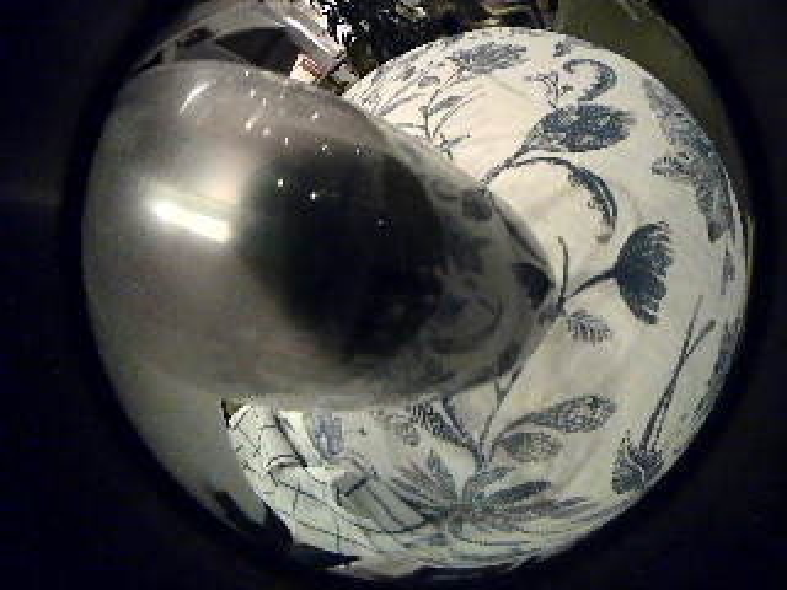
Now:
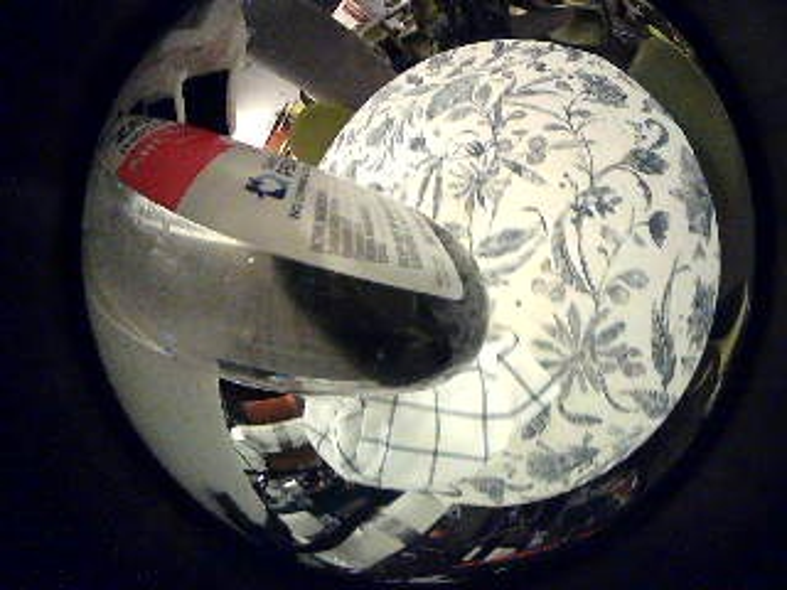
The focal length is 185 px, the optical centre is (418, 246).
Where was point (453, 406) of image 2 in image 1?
[336, 508]
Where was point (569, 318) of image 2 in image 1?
[433, 469]
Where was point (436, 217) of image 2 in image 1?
hidden
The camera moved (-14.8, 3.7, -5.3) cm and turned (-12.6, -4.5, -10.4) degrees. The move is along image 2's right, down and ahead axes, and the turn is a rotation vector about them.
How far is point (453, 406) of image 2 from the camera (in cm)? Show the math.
In image 1: (336, 508)
Lens distortion: too large to triangulate
Depth by eye ≈ 15.5 cm
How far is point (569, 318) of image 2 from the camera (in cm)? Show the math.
In image 1: (433, 469)
Lens distortion: too large to triangulate
Depth by eye ≈ 13.4 cm
